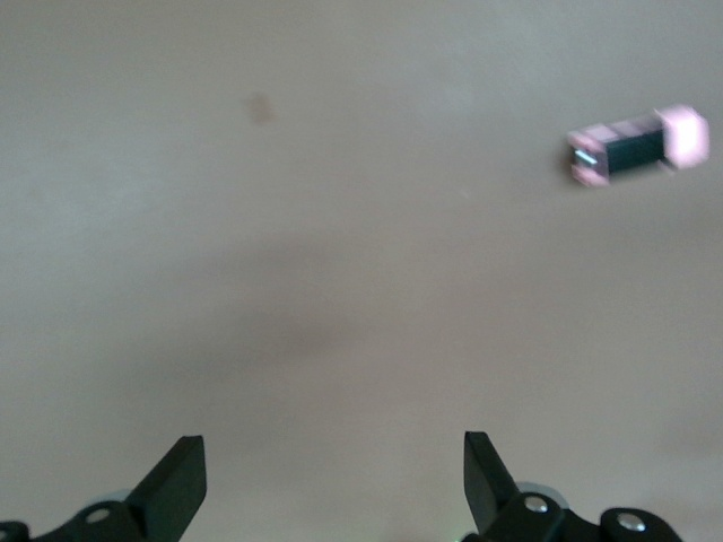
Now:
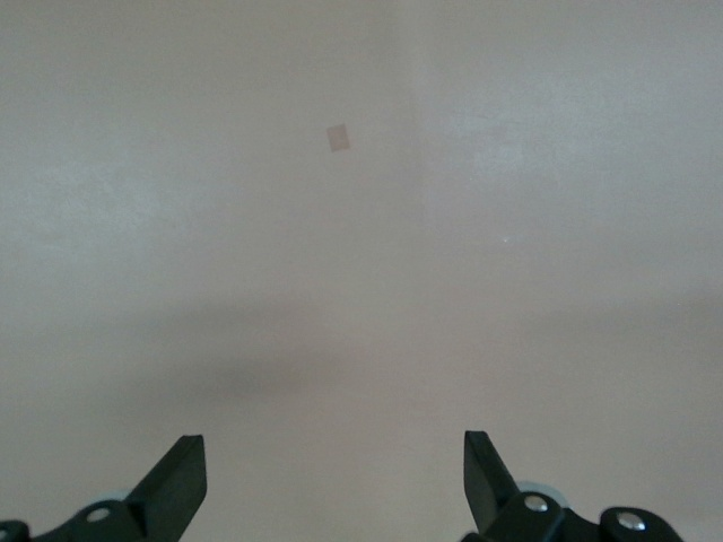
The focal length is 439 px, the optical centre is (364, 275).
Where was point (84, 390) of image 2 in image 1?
[60, 414]
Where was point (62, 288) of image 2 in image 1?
[8, 320]
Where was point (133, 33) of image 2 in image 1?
out of view
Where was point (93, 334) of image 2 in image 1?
[53, 360]
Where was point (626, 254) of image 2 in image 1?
[600, 181]
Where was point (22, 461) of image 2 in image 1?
[22, 487]
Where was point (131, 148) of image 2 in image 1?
[32, 161]
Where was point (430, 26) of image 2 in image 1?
out of view
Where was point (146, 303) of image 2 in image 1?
[96, 320]
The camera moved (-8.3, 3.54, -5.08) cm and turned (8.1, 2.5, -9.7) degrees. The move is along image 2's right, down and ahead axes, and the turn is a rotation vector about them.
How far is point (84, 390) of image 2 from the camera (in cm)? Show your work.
Same point in image 1: (60, 414)
Lens distortion: small
Without the rotation = (60, 414) rotated by (-8.1, -2.5, 9.7) degrees = (-12, 431)
Parallax in x = -12 - 84 = -96 px
Pixels from centre = -12 - 364 = -376 px
Depth = (focal length * move right - pixels from centre * move ahead) / parallax = (439 * (-8.3) - (-376) * (-5.08)) / (-96) = (-3643.7 - 1910.08) / (-96) = -5553.78 / (-96) = 57.9 cm
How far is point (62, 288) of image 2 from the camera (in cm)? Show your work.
Same point in image 1: (8, 320)
Lens distortion: small
Without the rotation = (8, 320) rotated by (-8.1, -2.5, 9.7) degrees = (-39, 320)
Parallax in x = -39 - 62 = -101 px
Pixels from centre = -39 - 364 = -403 px
Depth = (focal length * move right - pixels from centre * move ahead) / parallax = (439 * (-8.3) - (-403) * (-5.08)) / (-101) = (-3643.7 - 2047.24) / (-101) = -5690.94 / (-101) = 56.3 cm
